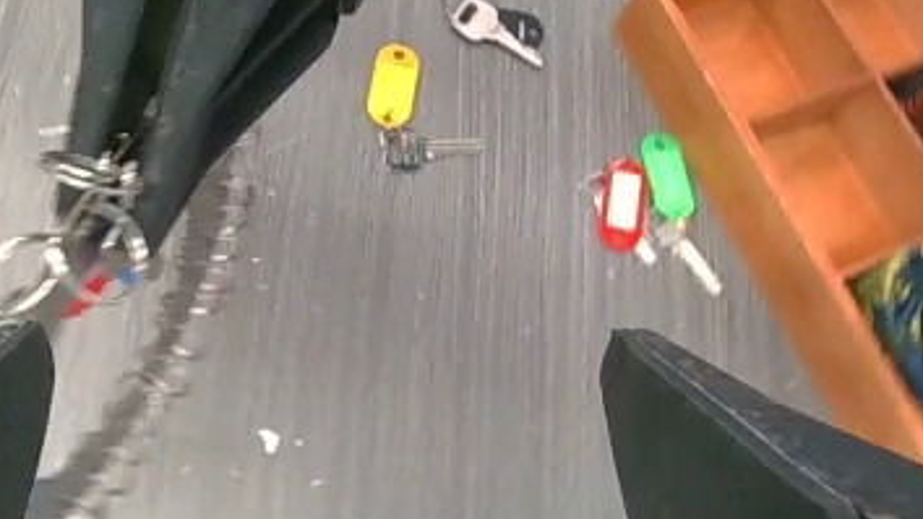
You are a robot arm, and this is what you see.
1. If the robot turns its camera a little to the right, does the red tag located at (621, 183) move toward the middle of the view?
yes
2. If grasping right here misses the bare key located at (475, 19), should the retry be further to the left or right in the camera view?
right
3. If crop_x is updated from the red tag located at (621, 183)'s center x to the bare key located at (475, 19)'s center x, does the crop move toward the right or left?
left
